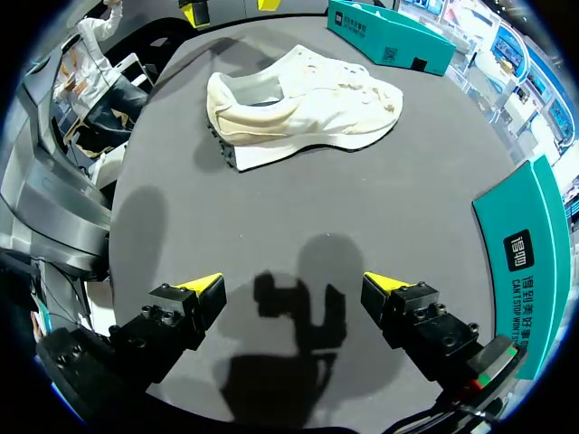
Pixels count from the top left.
(1) In terms of distance to the camera, which is greater: the spot at pixel [146, 222] or the spot at pixel [201, 132]? Tell me briefly.
Solution: It's the spot at pixel [201, 132].
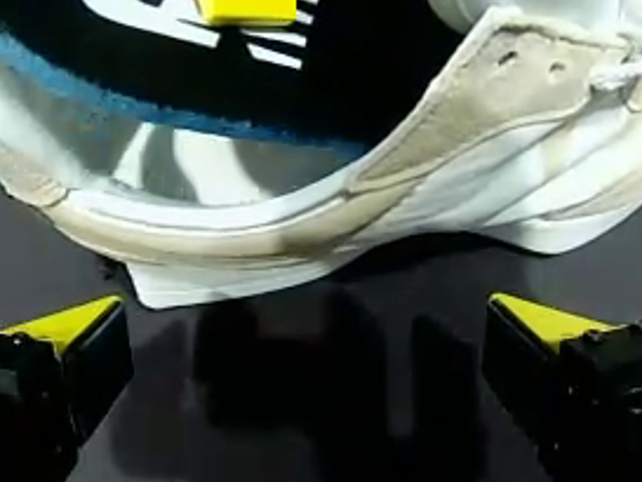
(2) In terms of distance to the camera, which is greater: the spot at pixel [149, 422] or the spot at pixel [476, 182]? Tell me briefly.
Solution: It's the spot at pixel [149, 422].
